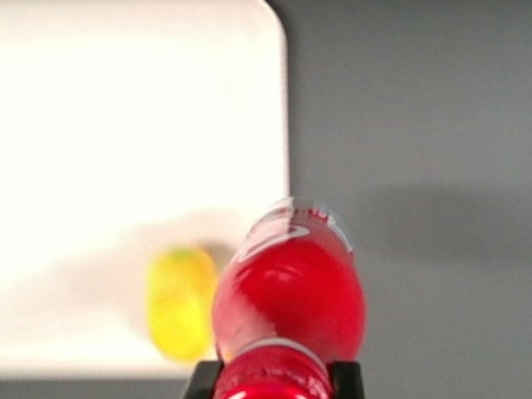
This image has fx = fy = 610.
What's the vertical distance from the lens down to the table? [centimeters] 40.5 centimetres
